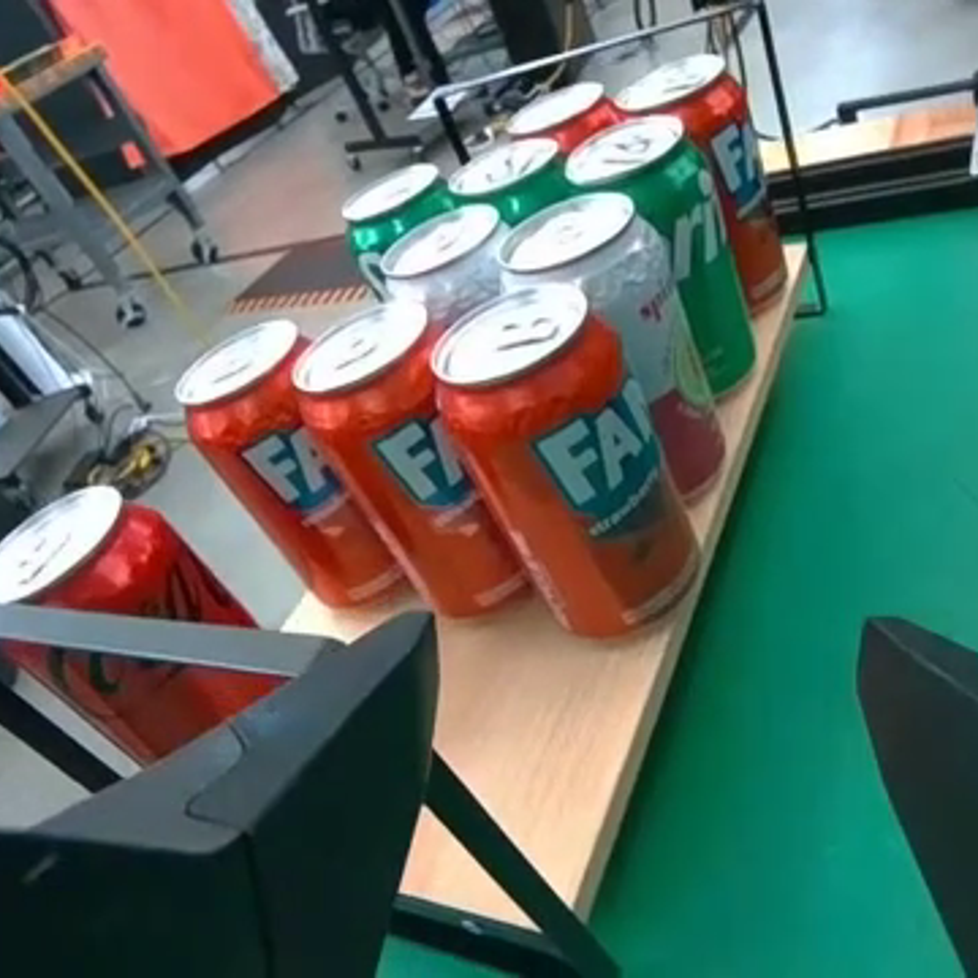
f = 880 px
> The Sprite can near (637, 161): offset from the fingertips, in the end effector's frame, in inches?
Go 0.6 inches right, 2.4 inches up and 11.0 inches forward.
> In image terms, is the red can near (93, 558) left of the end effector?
yes
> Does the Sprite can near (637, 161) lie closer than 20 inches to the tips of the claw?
yes
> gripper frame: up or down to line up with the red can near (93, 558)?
To aim directly at the red can near (93, 558), the end effector must shift, in its own frame, down.
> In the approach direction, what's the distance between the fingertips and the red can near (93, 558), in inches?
Around 6.1 inches forward.
